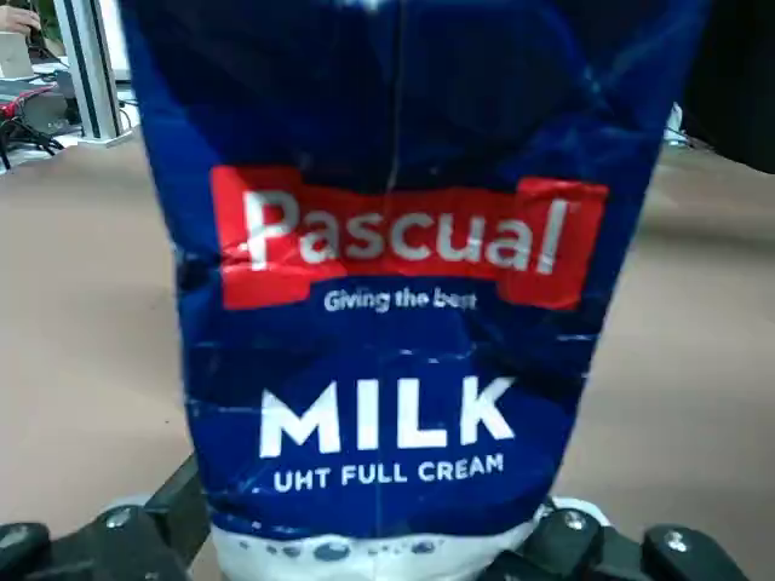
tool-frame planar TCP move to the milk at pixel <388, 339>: 0.9 centimeters right, then 5.5 centimeters up
